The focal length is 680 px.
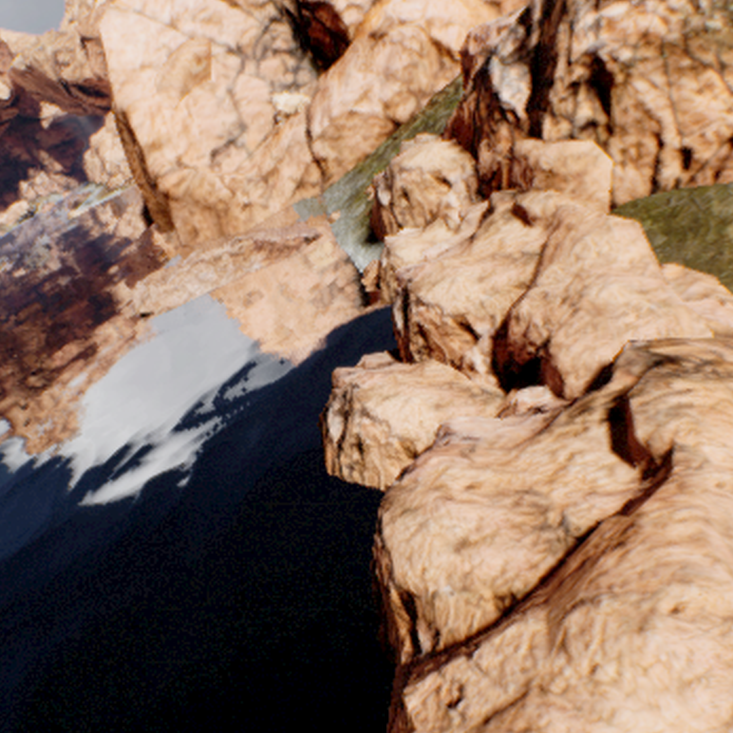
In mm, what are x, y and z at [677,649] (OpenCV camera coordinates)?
(3501, 3272, 8120)

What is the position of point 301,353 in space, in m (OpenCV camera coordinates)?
(-3.15, -0.53, 30.66)

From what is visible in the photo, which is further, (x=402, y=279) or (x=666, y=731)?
(x=402, y=279)

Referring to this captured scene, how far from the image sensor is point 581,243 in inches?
805

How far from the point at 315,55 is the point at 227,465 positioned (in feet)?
159

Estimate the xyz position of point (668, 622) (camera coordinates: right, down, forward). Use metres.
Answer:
(3.49, 3.03, 8.33)

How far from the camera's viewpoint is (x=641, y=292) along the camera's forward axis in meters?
18.1

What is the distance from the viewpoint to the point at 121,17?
58841 mm

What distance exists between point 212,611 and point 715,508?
13451 millimetres

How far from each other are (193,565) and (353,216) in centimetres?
2827

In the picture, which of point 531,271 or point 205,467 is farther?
point 205,467

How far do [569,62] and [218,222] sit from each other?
35.2 m

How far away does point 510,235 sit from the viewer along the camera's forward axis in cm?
2524

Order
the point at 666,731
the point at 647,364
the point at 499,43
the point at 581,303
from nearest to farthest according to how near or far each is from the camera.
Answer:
the point at 666,731
the point at 647,364
the point at 581,303
the point at 499,43

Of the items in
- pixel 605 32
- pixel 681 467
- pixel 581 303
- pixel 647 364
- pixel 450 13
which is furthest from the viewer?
pixel 450 13

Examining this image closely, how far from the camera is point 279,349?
105 feet

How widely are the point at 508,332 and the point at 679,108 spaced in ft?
32.7

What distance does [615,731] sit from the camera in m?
7.77

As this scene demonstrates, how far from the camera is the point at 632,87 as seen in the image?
79.5ft

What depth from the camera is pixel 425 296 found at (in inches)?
929

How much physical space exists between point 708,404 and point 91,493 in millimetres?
23011

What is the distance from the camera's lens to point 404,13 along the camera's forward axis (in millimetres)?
53132

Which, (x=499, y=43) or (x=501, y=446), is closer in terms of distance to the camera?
(x=501, y=446)
